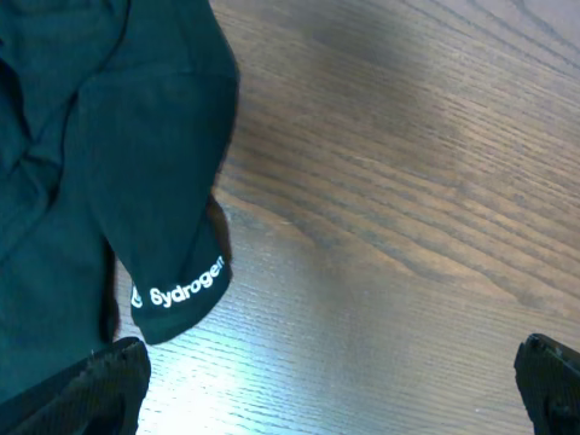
forward gap from the fingertips along the gripper's pointing direction to the black garment at (91, 83): 17.7cm
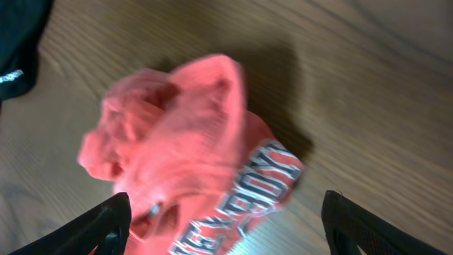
forward gap from the fingertips along the gripper's pointing direction to the black garment at (24, 13): 31.0cm
